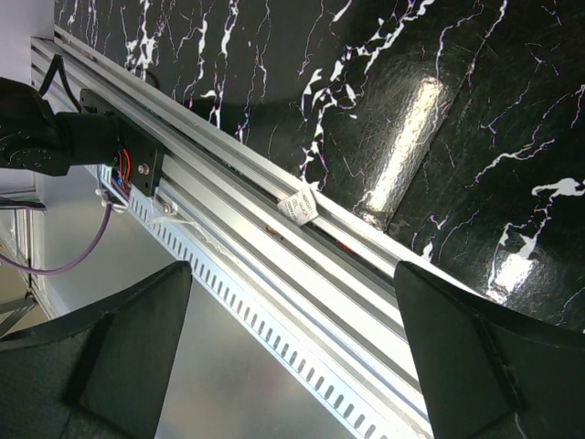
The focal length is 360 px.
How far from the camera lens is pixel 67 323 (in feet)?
0.274

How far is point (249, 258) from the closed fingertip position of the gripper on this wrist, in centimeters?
20.5

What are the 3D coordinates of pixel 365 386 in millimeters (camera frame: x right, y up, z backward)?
(56, -132, -290)

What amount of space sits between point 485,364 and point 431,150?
0.172m

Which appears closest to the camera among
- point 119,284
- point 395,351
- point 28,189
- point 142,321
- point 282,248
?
point 142,321

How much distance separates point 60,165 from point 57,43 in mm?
316

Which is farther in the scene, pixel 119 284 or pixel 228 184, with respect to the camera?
pixel 119 284

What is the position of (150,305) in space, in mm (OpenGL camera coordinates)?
(-44, -25, -108)

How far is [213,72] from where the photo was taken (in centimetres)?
33.6

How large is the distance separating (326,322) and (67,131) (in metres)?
0.345

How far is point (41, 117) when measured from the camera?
35.8cm

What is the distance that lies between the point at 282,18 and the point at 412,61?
0.379ft

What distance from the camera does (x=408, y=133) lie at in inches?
9.19

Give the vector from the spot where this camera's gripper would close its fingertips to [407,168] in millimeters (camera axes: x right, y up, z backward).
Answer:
(76, 56, -89)

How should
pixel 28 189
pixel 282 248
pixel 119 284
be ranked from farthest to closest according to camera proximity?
pixel 28 189 > pixel 119 284 > pixel 282 248

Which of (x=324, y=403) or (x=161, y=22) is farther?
(x=161, y=22)

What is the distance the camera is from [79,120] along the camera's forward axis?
0.403 meters

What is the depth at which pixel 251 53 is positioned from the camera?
30.3 centimetres

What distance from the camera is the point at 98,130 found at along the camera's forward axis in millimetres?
415

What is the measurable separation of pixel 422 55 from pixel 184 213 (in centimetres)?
28.8

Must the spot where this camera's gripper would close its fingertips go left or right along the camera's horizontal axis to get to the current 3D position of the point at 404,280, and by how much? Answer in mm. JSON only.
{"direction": "right", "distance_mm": 43}

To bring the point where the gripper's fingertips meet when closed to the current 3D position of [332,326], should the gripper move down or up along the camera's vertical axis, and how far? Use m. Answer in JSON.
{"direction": "down", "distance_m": 0.067}

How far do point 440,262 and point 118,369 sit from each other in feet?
0.664

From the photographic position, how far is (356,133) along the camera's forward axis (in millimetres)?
256

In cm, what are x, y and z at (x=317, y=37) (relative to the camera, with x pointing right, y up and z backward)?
(1.6, 13.7, -26.2)

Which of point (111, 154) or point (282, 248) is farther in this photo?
point (111, 154)

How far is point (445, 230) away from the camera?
23.0cm
